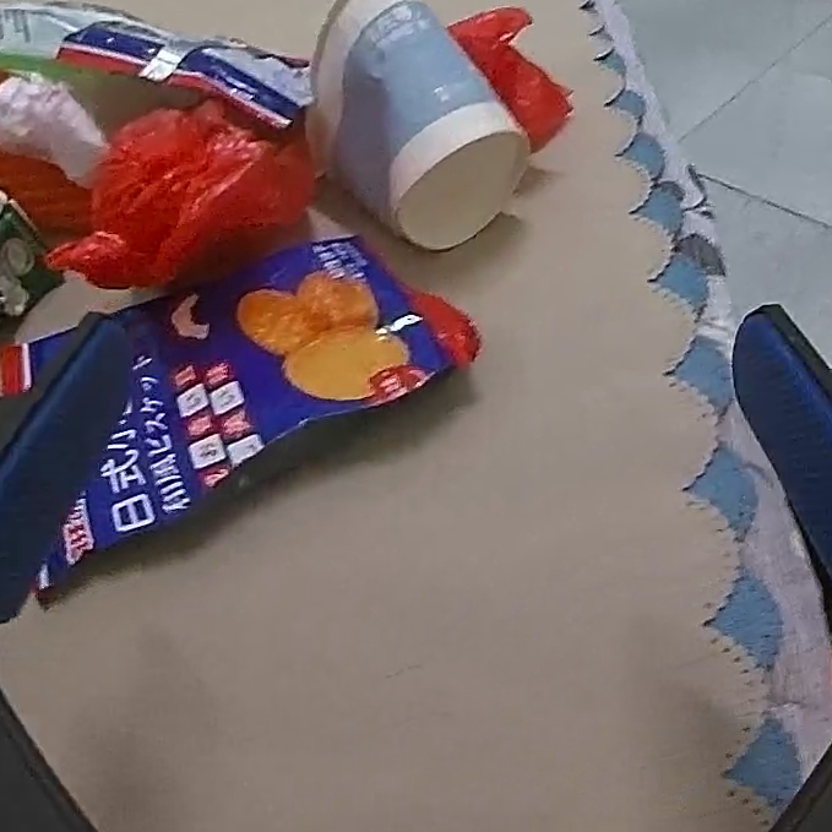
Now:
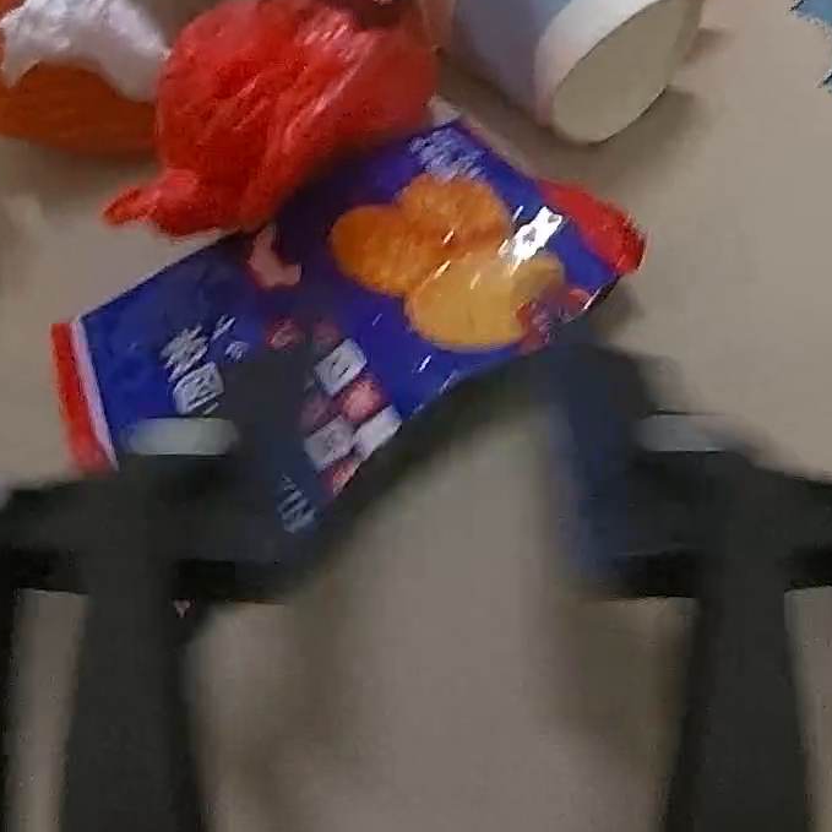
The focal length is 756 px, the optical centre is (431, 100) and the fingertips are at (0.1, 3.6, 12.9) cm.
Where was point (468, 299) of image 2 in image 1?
[333, 363]
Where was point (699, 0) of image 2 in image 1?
[525, 142]
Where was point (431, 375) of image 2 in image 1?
[295, 413]
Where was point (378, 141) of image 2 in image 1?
[265, 232]
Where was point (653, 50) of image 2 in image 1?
[485, 179]
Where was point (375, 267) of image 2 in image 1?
[266, 334]
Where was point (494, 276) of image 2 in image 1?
[357, 349]
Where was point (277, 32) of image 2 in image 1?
[193, 139]
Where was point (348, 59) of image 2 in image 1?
[242, 159]
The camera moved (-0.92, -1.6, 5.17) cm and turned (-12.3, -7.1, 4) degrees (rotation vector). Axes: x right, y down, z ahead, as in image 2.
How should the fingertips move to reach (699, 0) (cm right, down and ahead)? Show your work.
Same point in image 1: (525, 142)
Lens distortion: too large to triangulate
Estimated depth ≈ 17.8 cm
Right of the camera ≈ 6.6 cm
Down from the camera ≈ -2.5 cm
From the fingertips = (right, down, depth) − fingertips = (6.6, -2.5, 17.8) − (0.1, 3.6, 12.9) = (6.5, -6.1, 4.9) cm
Between the fingers? no
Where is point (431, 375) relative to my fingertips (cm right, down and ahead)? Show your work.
Same point in image 1: (295, 413)
Lens distortion: too large to triangulate
Estimated depth ≈ 13.6 cm
Right of the camera ≈ 0.0 cm
Down from the camera ≈ 5.2 cm
From the fingertips = (right, down, depth) − fingertips = (0.0, 5.2, 13.6) − (0.1, 3.6, 12.9) = (-0.1, 1.6, 0.7) cm
Between the fingers? maybe
